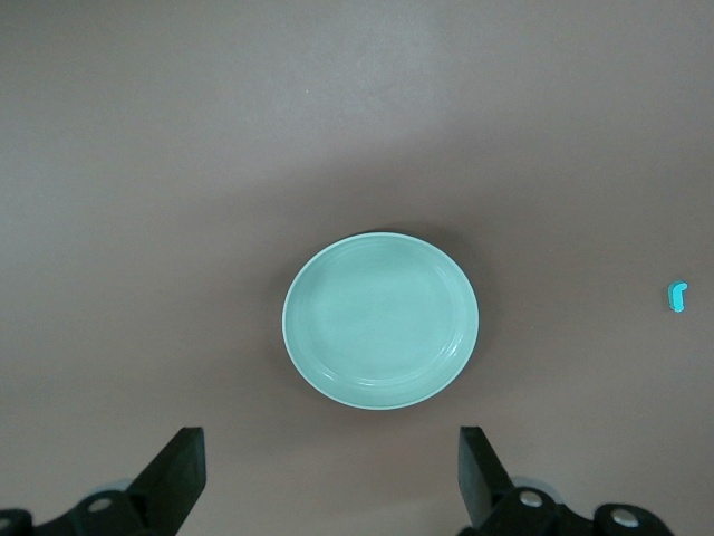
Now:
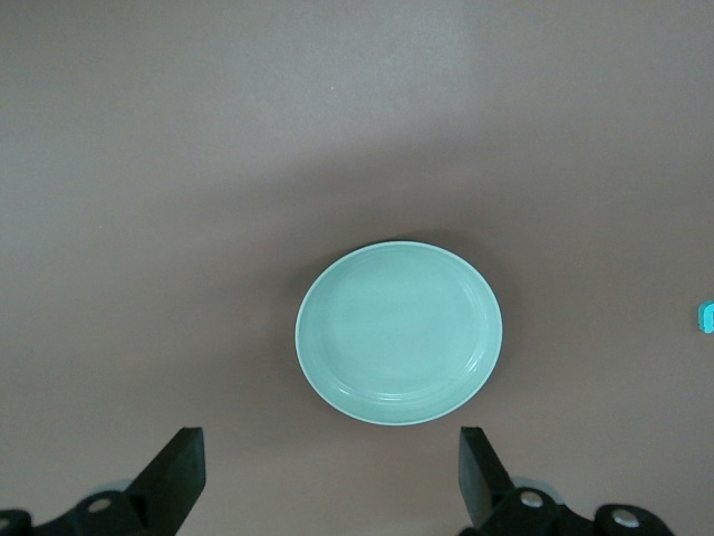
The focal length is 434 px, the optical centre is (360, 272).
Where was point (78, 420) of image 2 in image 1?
[83, 414]
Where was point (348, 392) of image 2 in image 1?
[336, 379]
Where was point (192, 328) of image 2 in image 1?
[186, 323]
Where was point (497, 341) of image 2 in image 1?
[474, 325]
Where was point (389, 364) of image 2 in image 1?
[374, 351]
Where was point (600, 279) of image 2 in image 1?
[571, 263]
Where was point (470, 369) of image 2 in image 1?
[450, 353]
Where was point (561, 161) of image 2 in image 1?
[527, 151]
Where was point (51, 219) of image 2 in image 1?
[51, 223]
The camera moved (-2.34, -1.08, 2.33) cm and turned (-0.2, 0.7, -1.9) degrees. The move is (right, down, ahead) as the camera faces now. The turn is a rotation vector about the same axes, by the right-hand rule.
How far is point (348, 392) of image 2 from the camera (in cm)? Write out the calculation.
Same point in image 1: (336, 379)
Lens distortion: small
Corrected for the turn = (336, 379) rotated by (0.2, -0.7, 1.9) degrees = (327, 377)
Shift in x = 327 − 348 = -21 px
Pixels from centre = 327 − 360 = -33 px
Depth = (focal length × move right − pixels from centre × move ahead) / shift = (434 × (-2.34) − (-33) × 2.33) / (-21) = (-1015.56 − (-76.89)) / (-21) = -938.67 / (-21) = 44.7 cm
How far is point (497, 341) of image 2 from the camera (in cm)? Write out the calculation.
Same point in image 1: (474, 325)
Lens distortion: small
Corrected for the turn = (474, 325) rotated by (0.2, -0.7, 1.9) degrees = (467, 327)
Shift in x = 467 − 497 = -30 px
Pixels from centre = 467 − 360 = 107 px
Depth = (focal length × move right − pixels from centre × move ahead) / shift = (434 × (-2.34) − 107 × 2.33) / (-30) = (-1015.56 − 249.31) / (-30) = -1264.87 / (-30) = 42.2 cm
